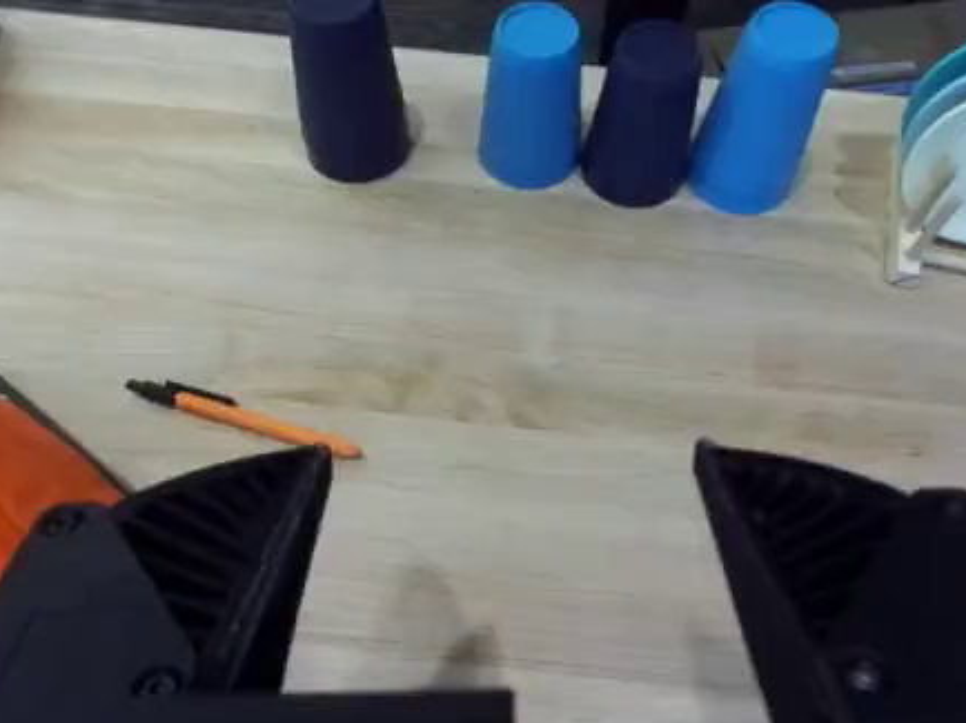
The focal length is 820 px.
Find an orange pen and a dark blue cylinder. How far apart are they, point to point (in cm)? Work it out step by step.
Orange pen: at (196, 401), depth ≈ 47.7 cm
Dark blue cylinder: at (637, 141), depth ≈ 52.1 cm
Offset across the image ≈ 31.3 cm
Depth offset = 52.1 − 47.7 = 4.4 cm
Straight-line distance = √(offset across the image² + depth offset²) = √(31.3² + 4.4²) = 31.6 cm
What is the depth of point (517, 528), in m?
0.455
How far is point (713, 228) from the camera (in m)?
0.559
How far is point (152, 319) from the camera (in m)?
0.512
